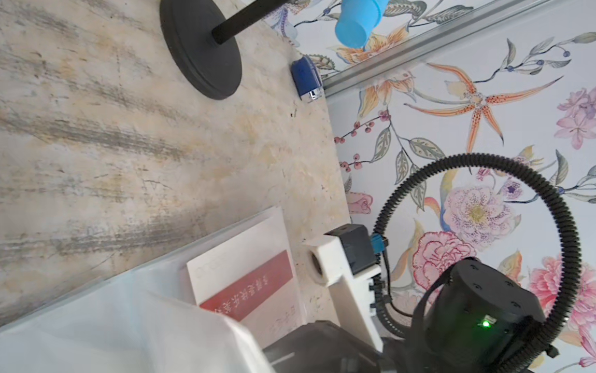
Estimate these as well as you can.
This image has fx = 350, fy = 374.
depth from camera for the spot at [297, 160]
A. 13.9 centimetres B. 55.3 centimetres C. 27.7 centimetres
B. 55.3 centimetres
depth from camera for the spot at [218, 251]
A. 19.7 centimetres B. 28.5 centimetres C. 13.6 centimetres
B. 28.5 centimetres
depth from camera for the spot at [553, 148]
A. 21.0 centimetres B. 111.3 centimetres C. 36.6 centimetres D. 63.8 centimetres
D. 63.8 centimetres
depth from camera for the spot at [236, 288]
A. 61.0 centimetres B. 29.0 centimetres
B. 29.0 centimetres
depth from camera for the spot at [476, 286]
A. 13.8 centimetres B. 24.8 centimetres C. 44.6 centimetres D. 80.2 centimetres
B. 24.8 centimetres
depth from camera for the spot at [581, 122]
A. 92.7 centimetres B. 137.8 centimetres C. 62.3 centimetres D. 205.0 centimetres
C. 62.3 centimetres
